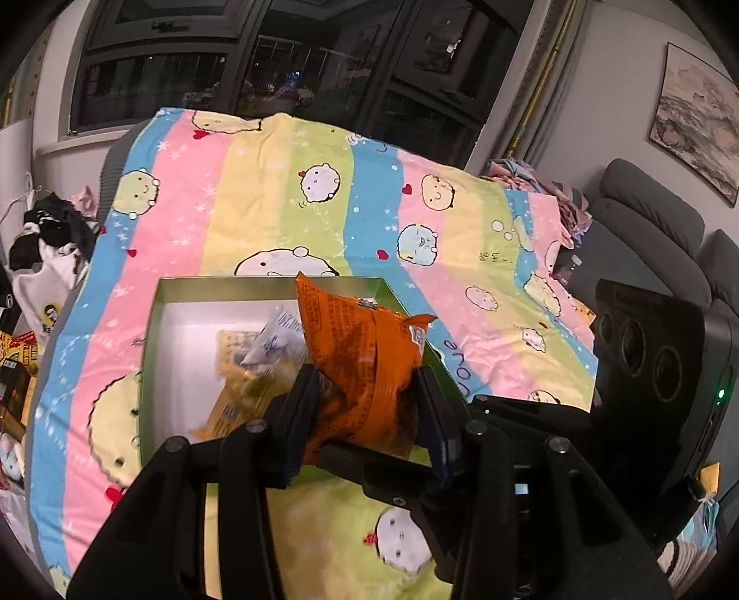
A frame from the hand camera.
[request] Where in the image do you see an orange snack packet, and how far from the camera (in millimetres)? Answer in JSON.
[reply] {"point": [365, 360], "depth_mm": 108}
